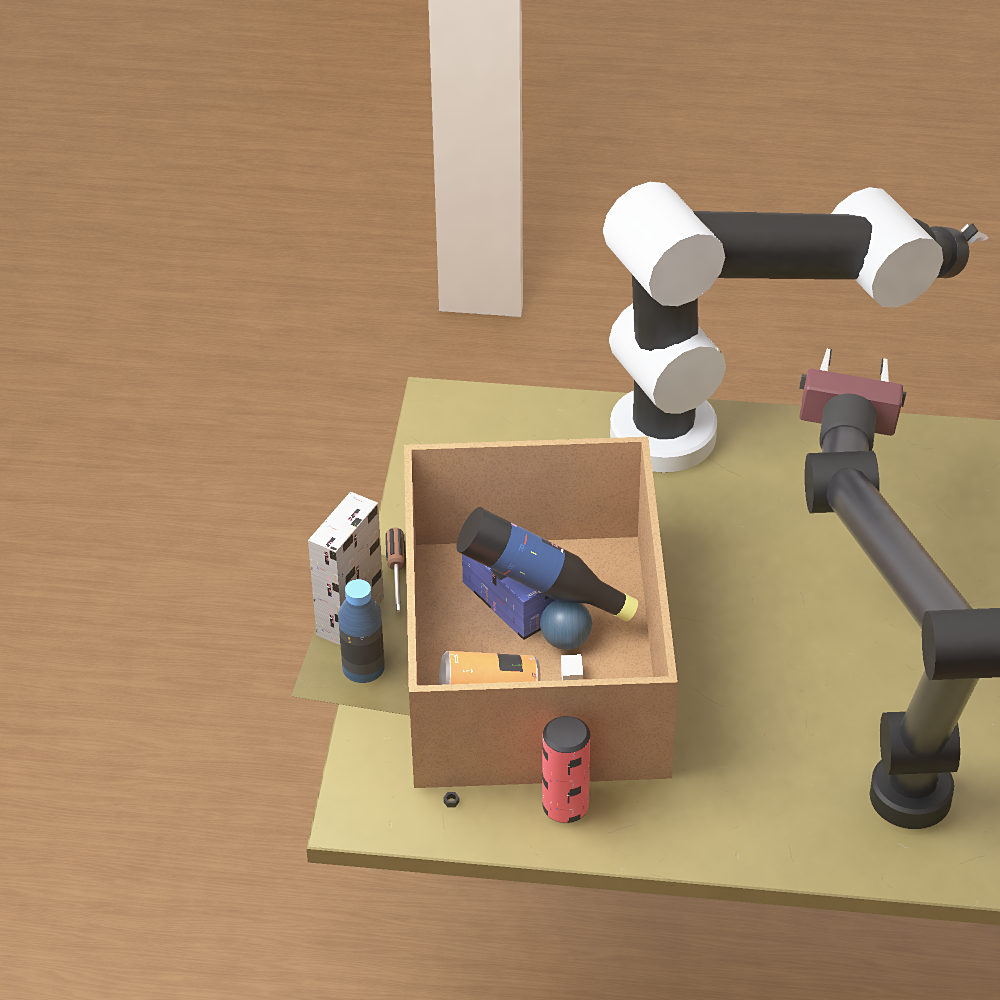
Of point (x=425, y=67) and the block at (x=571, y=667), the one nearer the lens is the block at (x=571, y=667).
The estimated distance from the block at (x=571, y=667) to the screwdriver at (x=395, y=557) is 0.29 metres.
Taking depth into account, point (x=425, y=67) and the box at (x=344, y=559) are 2.42 metres apart.
